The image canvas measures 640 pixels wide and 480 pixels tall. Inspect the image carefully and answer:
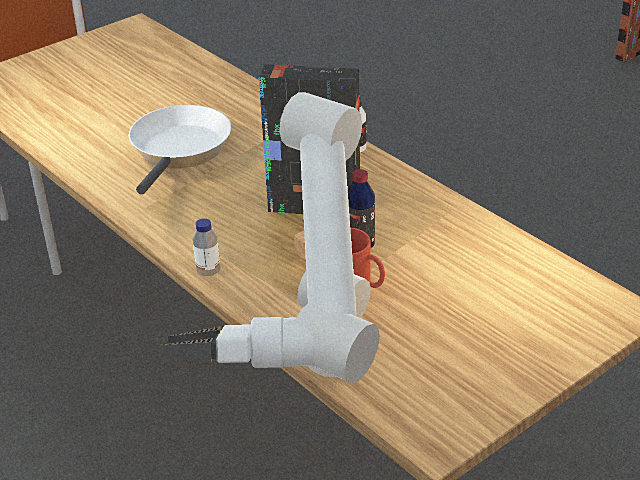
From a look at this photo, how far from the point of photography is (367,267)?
2.122 meters

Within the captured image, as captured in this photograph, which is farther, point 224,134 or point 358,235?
point 224,134

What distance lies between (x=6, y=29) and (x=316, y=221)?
2.088 metres

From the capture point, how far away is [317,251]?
62.26 inches

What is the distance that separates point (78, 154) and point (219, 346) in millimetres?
1256

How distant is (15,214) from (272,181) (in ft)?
5.309

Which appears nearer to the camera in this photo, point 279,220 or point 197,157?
point 279,220

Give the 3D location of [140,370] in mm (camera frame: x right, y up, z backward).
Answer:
(-493, -359, -3054)

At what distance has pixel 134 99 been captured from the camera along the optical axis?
282.2 centimetres

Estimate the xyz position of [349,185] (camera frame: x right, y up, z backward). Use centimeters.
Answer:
(6.2, 11.4, -232.2)

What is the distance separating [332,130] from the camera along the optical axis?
1653 millimetres

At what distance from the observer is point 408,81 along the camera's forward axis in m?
4.348

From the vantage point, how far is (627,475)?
2.698m

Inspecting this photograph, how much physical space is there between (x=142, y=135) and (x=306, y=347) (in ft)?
4.138

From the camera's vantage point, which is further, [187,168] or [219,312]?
[187,168]

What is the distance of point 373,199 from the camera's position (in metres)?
2.219

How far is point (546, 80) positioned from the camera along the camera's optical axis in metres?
4.320
